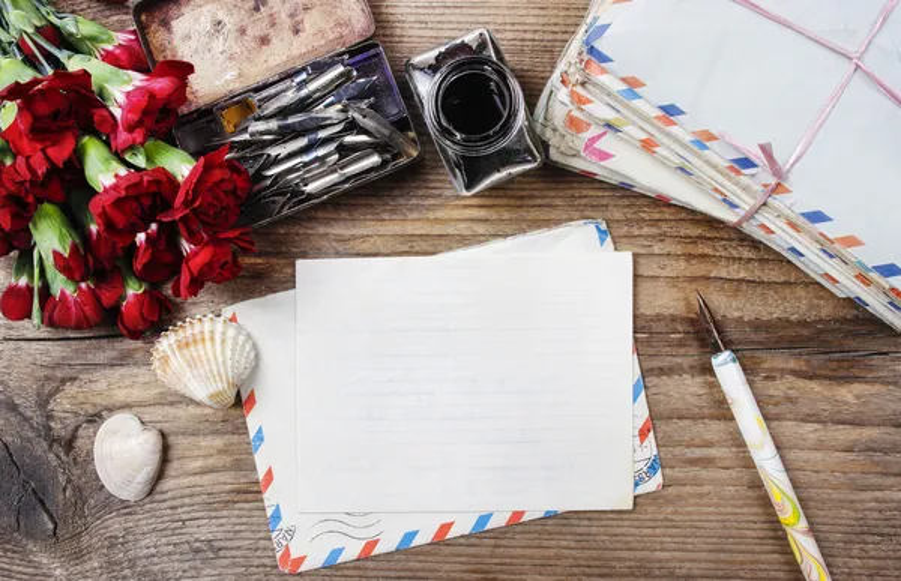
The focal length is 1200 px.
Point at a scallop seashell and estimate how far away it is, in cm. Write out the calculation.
Position in the image: (204, 359)
Edge pixels: (152, 355), (256, 364)
Span in pixels = sqrt((256 - 152)^2 + (364 - 355)^2) = 104 px
Physical span: about 4.4 cm
Distance from the camera = focal length * physical span / span in pixels = 1200 * 4.4 / 104 = 50.8 cm
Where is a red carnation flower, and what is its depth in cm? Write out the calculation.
Position in the image: (138, 98)
Edge pixels: (69, 68), (177, 108)
Span in pixels = sqrt((177 - 69)^2 + (108 - 68)^2) = 115 px
Physical span: about 4.3 cm
Distance from the camera = focal length * physical span / span in pixels = 1200 * 4.3 / 115 = 44.9 cm
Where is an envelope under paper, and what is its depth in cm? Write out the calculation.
Position in the image: (380, 527)
Edge pixels: (260, 479), (635, 356)
Span in pixels = sqrt((635 - 260)^2 + (479 - 356)^2) = 395 px
Physical span: about 17.0 cm
Distance from the camera = focal length * physical span / span in pixels = 1200 * 17.0 / 395 = 51.6 cm
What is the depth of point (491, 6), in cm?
50.8
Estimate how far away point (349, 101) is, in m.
0.49
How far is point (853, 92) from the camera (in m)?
0.43
